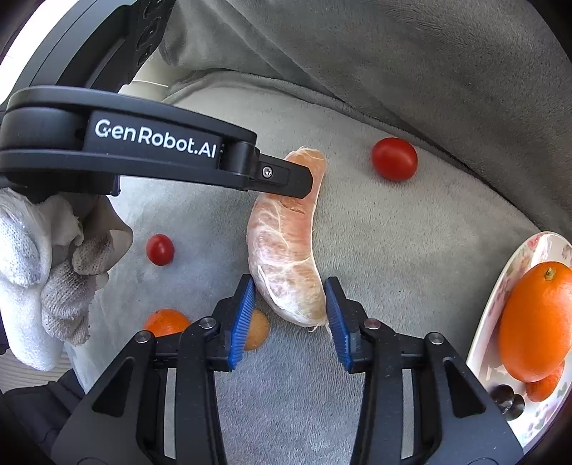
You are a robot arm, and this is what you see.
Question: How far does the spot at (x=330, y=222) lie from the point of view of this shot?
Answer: 5.6 inches

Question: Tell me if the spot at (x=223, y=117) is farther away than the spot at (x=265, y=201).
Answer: yes

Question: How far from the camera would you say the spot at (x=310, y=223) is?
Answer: 5.3 inches

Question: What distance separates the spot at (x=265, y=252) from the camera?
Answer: 4.6 inches

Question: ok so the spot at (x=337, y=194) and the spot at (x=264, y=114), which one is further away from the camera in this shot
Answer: the spot at (x=264, y=114)

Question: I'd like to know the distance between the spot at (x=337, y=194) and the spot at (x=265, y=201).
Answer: 2.0 inches

